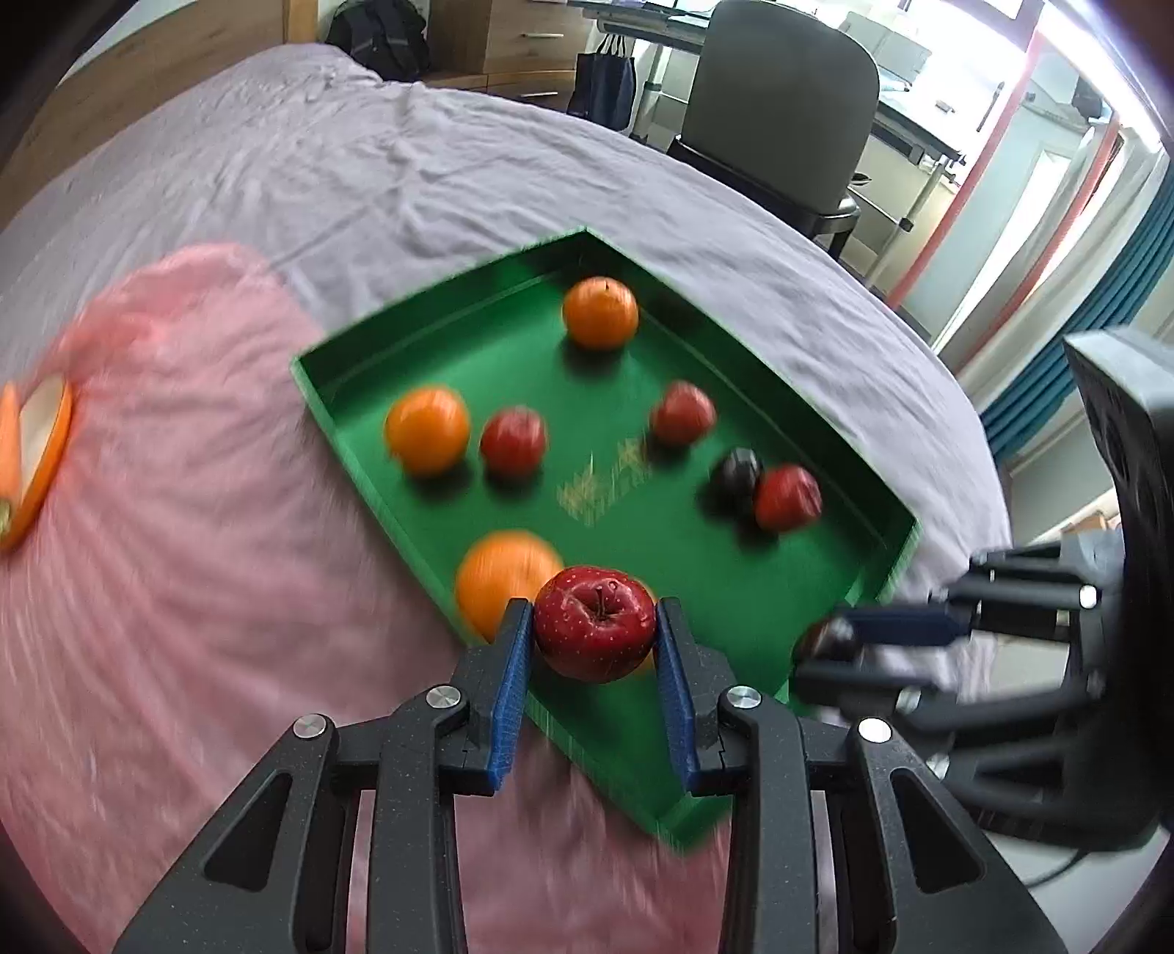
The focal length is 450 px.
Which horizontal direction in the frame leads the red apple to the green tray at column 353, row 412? left
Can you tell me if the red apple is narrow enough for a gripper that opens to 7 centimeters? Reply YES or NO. YES
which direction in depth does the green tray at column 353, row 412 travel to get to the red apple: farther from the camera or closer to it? closer
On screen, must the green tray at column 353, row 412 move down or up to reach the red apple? down
